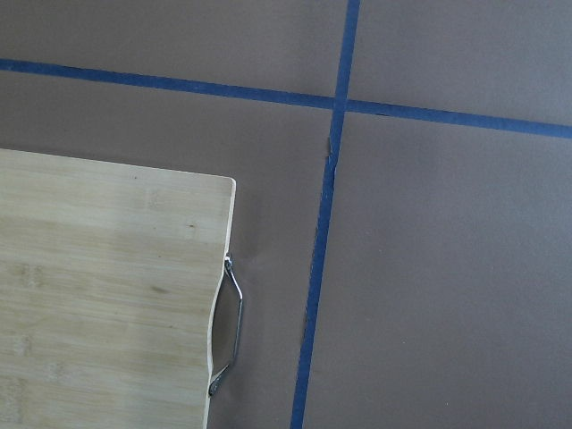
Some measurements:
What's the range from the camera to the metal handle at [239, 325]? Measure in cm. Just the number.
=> 35.5
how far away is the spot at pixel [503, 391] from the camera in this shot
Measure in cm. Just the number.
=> 35.0
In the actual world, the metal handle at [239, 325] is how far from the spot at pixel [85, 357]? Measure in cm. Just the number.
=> 13.2
